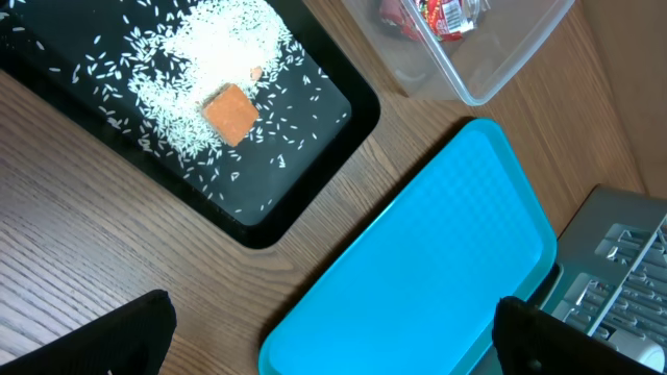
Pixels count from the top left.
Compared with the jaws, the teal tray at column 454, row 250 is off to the right.
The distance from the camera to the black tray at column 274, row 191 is 0.34m.
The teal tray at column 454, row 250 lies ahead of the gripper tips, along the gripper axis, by 0.30m.
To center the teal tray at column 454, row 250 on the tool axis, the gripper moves 0.16m to the right and 0.20m down.
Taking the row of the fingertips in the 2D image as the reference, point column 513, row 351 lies below it.
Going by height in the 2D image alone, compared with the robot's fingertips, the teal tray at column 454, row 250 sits higher.
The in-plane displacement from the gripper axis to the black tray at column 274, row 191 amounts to 0.06m to the left and 0.08m down.
